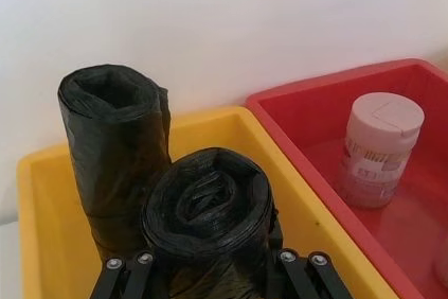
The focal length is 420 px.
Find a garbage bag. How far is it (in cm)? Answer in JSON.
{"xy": [113, 108], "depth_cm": 18.2}
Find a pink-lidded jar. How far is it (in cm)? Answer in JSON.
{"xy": [384, 121], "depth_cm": 30.3}
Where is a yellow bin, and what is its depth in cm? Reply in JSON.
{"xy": [61, 266], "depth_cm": 29.8}
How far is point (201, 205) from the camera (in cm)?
15.1
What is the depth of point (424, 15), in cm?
37.3
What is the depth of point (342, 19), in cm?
34.1
